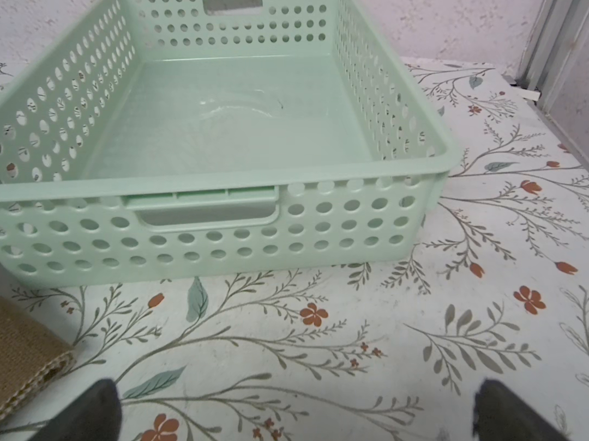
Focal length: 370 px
- How far must I translate sideways so my jaws align with the basket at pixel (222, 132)? I need it in millimeters.
- Left by 75 mm.
- Determine the axial distance between the fingertips and the basket. I need it in millimeters.
- Roughly 269 mm.
